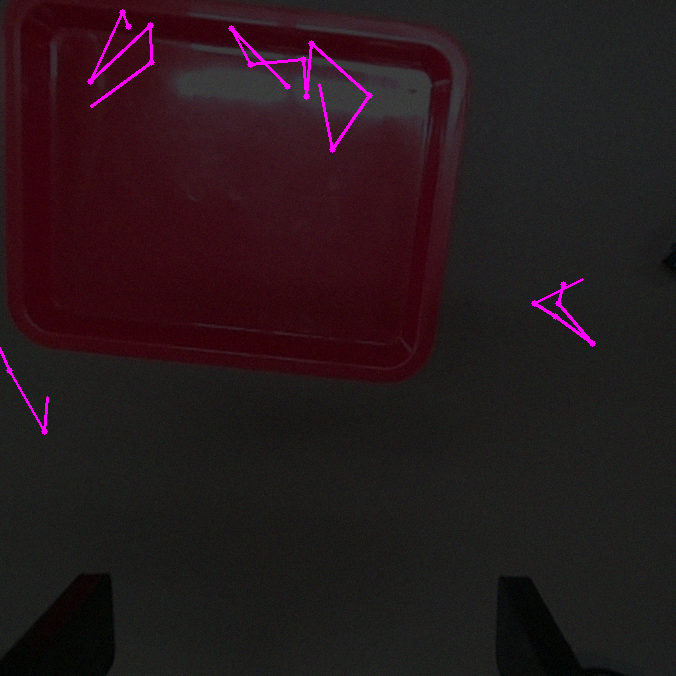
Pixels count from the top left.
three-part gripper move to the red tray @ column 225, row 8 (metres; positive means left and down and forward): [0.074, -0.267, 0.307]
